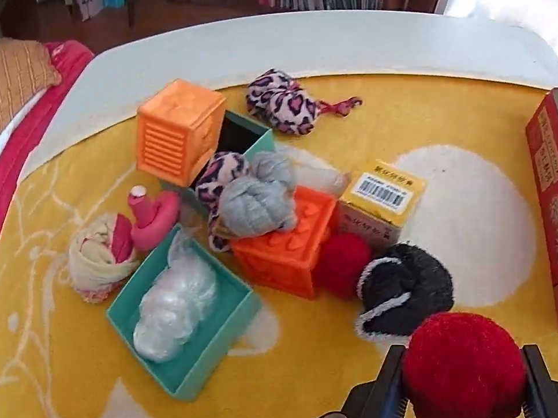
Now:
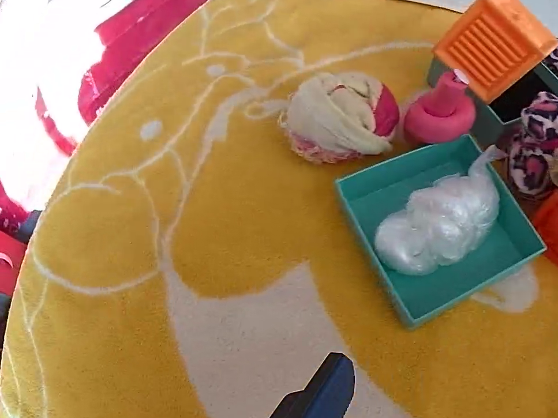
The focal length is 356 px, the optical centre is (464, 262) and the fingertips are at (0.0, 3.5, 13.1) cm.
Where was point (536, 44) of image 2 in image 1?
[186, 123]
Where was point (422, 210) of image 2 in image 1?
[147, 312]
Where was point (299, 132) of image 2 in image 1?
[78, 287]
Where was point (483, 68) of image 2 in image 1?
[169, 163]
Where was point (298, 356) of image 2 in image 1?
out of view
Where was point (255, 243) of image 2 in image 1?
[91, 378]
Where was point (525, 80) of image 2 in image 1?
[230, 138]
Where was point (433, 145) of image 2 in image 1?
[153, 250]
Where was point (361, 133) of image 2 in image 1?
[107, 269]
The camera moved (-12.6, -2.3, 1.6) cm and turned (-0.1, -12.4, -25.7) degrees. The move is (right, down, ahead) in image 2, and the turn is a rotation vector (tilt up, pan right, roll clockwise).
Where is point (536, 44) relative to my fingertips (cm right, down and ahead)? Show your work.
Match in image 1: (186, 123)
Lens distortion: too large to triangulate
Estimated depth ≈ 17.6 cm
Right of the camera ≈ 4.2 cm
Down from the camera ≈ -12.8 cm
Offset = (right, down, depth) − fingertips = (4.2, -12.8, 17.6) − (0.0, 3.5, 13.1) = (4.2, -16.3, 4.5) cm
Between the fingers? no
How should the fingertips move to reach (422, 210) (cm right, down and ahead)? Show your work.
Match in image 1: (147, 312)
Lens distortion: too large to triangulate
Estimated depth ≈ 16.7 cm
Right of the camera = (x − centre x) × depth / focal length = (422 − 464) × 16.7 / 356 = -2.0 cm
Down from the camera = (y − centre y) × depth / focal length = (210 − 262) × 16.7 / 356 = -2.4 cm
Offset = (right, down, depth) − fingertips = (-2.0, -2.4, 16.7) − (0.0, 3.5, 13.1) = (-2.0, -5.9, 3.6) cm
Between the fingers? no
